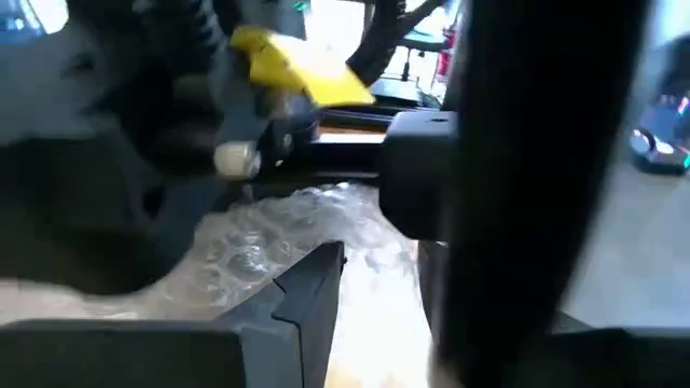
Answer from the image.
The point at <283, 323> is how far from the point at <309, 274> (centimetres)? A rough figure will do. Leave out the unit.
2
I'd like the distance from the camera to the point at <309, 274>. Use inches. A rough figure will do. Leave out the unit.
3
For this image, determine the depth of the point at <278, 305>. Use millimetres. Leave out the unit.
65
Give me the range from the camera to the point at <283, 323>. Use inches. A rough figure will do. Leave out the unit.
2
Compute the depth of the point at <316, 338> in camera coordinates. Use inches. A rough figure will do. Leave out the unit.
3
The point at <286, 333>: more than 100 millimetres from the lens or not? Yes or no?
No.
